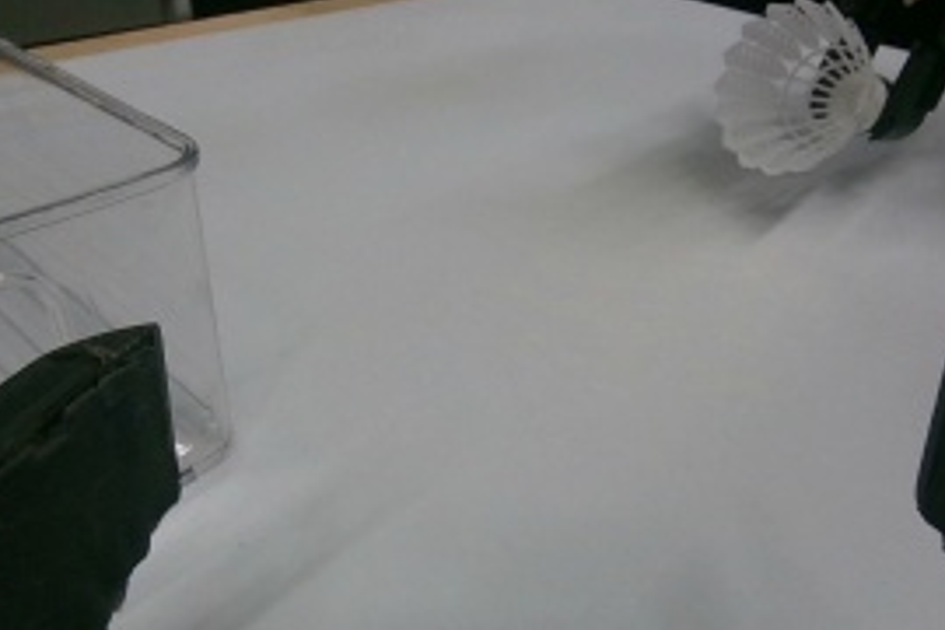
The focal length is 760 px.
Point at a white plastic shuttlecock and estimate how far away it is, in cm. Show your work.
Pixel: (803, 92)
Opposite edges: (749, 24), (835, 152)
Apparent span = √((835 - 749)² + (152 - 24)²) = 154 px
Physical span ≈ 6.1 cm
Depth = focal length × physical span / apparent span = 760 × 6.1 / 154 = 30.1 cm
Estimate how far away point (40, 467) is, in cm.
6.5
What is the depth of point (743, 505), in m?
0.19
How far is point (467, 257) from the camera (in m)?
0.28
